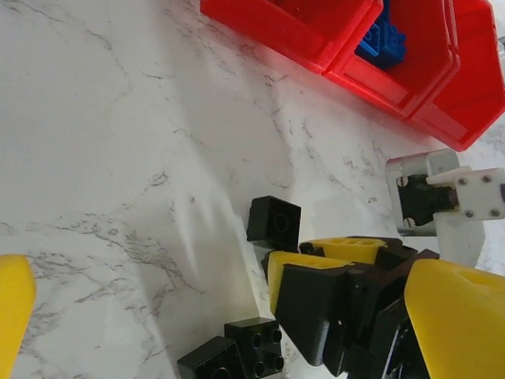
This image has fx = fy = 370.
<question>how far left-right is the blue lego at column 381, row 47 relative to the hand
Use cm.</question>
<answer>15.3 cm right</answer>
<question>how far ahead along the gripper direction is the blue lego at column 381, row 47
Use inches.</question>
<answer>11.8 in</answer>
